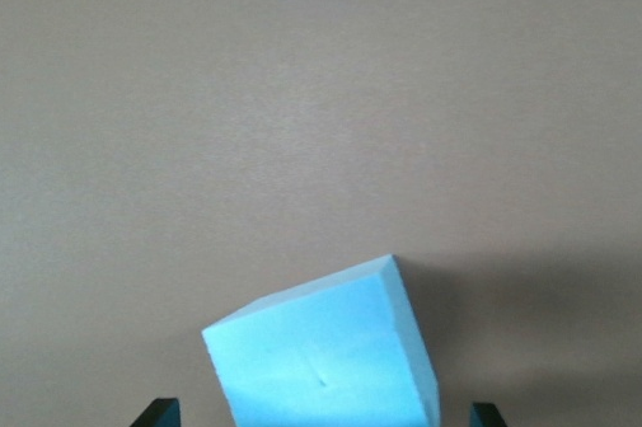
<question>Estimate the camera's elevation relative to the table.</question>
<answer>The camera is 21.0 cm above the table.</answer>
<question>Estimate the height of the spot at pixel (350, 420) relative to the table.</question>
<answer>The spot at pixel (350, 420) is 6.3 cm above the table.</answer>
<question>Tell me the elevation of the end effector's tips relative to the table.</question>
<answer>The tool tip's height over the table is 5.2 cm.</answer>
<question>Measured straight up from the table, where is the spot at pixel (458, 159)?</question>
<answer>Measured up from the table, the spot at pixel (458, 159) is at 0.0 cm.</answer>
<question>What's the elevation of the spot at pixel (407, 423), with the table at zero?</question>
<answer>The spot at pixel (407, 423) is 6.4 cm above the table.</answer>
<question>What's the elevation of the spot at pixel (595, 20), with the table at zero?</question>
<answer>Relative to the table, the height of the spot at pixel (595, 20) is 0.0 cm.</answer>
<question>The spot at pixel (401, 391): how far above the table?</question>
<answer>Relative to the table, the height of the spot at pixel (401, 391) is 6.3 cm.</answer>
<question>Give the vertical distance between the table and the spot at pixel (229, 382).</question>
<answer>Relative to the table, the height of the spot at pixel (229, 382) is 6.1 cm.</answer>
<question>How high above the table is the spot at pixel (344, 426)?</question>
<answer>Relative to the table, the height of the spot at pixel (344, 426) is 6.3 cm.</answer>
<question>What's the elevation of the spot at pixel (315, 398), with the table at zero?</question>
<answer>The spot at pixel (315, 398) is 6.3 cm above the table.</answer>
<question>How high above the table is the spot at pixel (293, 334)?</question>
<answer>The spot at pixel (293, 334) is 6.2 cm above the table.</answer>
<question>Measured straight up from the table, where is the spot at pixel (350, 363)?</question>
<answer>The spot at pixel (350, 363) is 6.3 cm above the table.</answer>
